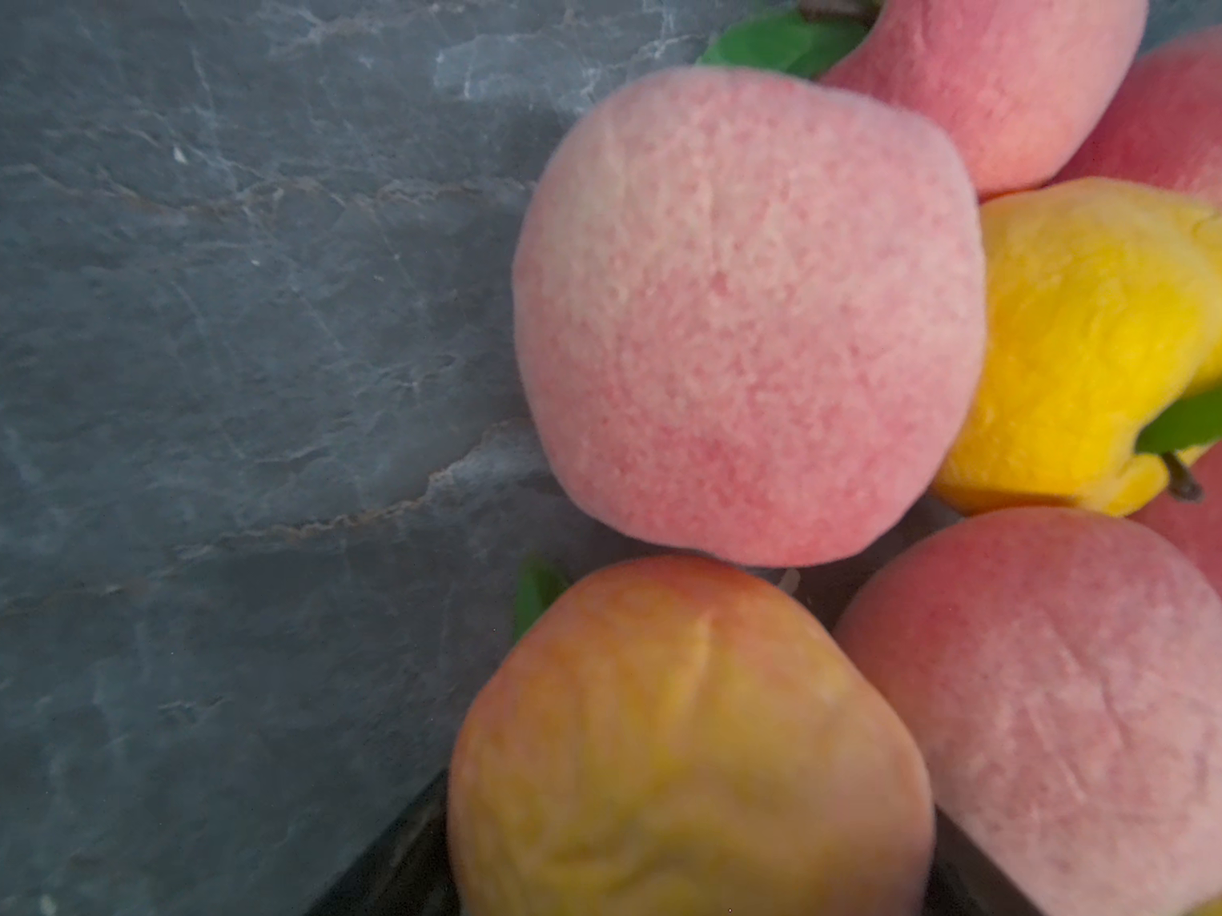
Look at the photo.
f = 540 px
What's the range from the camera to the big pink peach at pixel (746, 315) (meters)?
0.065 m.
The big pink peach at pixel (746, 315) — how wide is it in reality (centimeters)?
6.9 cm.
